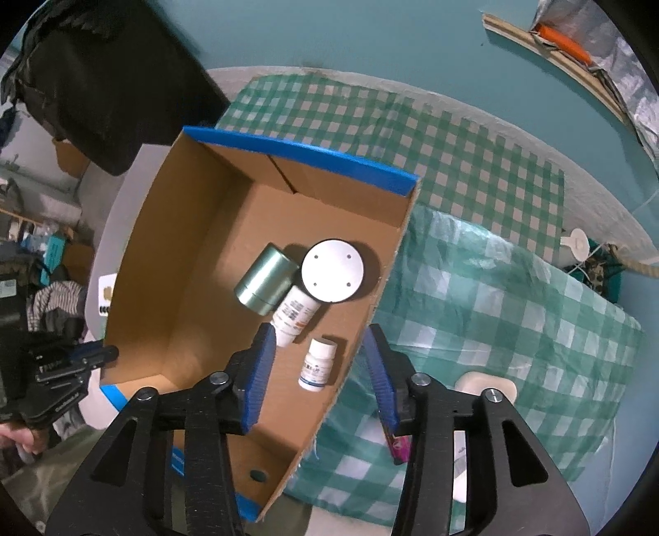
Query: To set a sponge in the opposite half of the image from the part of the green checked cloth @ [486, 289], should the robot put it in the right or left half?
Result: left
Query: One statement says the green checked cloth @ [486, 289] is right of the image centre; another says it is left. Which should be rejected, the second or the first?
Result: the second
